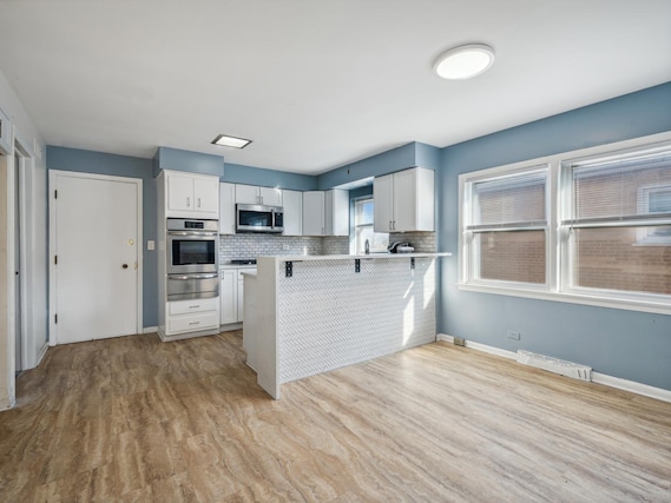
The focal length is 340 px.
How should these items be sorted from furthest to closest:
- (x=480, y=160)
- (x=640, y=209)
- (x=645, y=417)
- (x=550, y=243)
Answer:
(x=480, y=160)
(x=550, y=243)
(x=640, y=209)
(x=645, y=417)

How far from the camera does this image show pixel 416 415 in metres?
2.51

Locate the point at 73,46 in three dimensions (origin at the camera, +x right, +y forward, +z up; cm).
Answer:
(-169, 228, 133)

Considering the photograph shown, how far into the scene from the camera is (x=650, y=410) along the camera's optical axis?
249 cm

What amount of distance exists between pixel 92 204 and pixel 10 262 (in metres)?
2.22

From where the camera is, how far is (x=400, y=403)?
8.86 feet

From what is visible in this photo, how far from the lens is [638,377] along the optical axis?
110 inches

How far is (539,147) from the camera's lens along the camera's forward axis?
136 inches

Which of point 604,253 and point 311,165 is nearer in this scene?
point 604,253

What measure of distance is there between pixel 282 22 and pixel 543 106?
8.19 feet

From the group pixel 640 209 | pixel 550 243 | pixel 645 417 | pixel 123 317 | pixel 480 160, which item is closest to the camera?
pixel 645 417

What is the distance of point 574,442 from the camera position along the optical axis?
83.7 inches

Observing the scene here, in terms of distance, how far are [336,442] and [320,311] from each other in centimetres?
128

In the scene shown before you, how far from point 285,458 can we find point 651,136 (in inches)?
144

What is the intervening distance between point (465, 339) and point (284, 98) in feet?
11.1

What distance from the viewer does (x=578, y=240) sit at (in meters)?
3.25

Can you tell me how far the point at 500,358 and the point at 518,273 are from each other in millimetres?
957

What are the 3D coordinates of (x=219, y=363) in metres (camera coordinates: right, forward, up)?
(-1.24, 3.75, -1.21)

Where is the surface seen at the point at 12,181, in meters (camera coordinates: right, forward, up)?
(-2.54, 2.78, 0.55)

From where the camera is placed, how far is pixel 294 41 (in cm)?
220

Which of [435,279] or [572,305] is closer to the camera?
[572,305]

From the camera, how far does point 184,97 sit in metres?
3.03

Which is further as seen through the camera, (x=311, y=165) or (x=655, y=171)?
(x=311, y=165)
